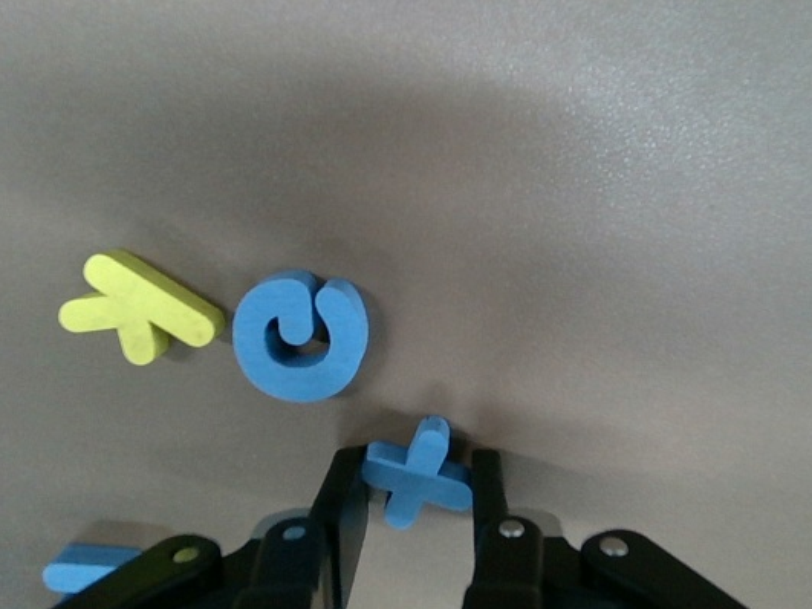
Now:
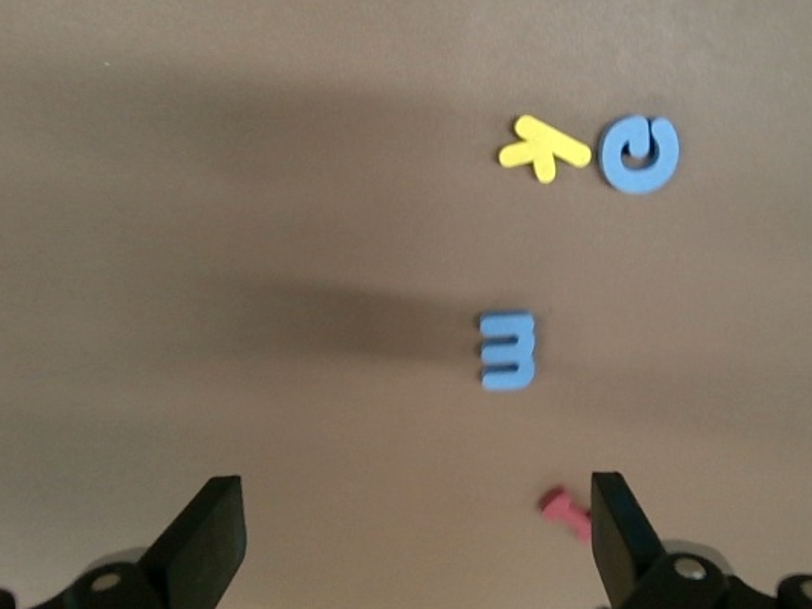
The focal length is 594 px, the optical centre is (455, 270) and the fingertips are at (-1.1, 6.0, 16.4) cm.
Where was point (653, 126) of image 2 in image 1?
[319, 297]
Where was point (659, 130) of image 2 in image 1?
[329, 305]
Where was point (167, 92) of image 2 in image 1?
out of view
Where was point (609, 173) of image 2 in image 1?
[246, 365]
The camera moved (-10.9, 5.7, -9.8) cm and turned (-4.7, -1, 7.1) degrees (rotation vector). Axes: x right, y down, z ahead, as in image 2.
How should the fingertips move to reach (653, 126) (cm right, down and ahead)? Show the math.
Same point in image 1: (319, 297)
Lens distortion: small
Without the rotation = (319, 297) rotated by (4.7, 1, -7.1) degrees = (331, 264)
Shift in x = 331 - 653 = -322 px
Pixels from centre = 331 - 455 = -124 px
Depth = (focal length · move right - pixels from centre · move ahead) / shift = (594 · (-10.9) - (-124) · (-9.8)) / (-322) = (-6474.6 - 1215.2) / (-322) = -7689.8 / (-322) = 23.9 cm
Right of the camera = (x - centre x) · depth / focal length = (653 - 455) · 23.9 / 594 = 8.0 cm
Down from the camera = (y - centre y) · depth / focal length = (126 - 270) · 23.9 / 594 = -5.8 cm
From the fingertips = (right, down, depth) - fingertips = (8.0, -5.8, 23.9) - (-1.1, 6.0, 16.4) = (9.1, -11.8, 7.5) cm
Between the fingers? no
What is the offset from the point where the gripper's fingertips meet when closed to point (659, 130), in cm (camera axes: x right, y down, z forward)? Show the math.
Same point in image 1: (329, 305)
Lens distortion: small
Without the rotation = (329, 305) rotated by (4.7, 1, -7.1) degrees = (342, 271)
Shift in x = 342 - 659 = -317 px
Pixels from centre = 342 - 455 = -113 px
Depth = (focal length · move right - pixels from centre · move ahead) / shift = (594 · (-10.9) - (-113) · (-9.8)) / (-317) = (-6474.6 - 1107.4) / (-317) = -7582 / (-317) = 23.9 cm
Right of the camera = (x - centre x) · depth / focal length = (659 - 455) · 23.9 / 594 = 8.2 cm
Down from the camera = (y - centre y) · depth / focal length = (130 - 270) · 23.9 / 594 = -5.6 cm
From the fingertips = (right, down, depth) - fingertips = (8.2, -5.6, 23.9) - (-1.1, 6.0, 16.4) = (9.3, -11.6, 7.5) cm
Between the fingers? no
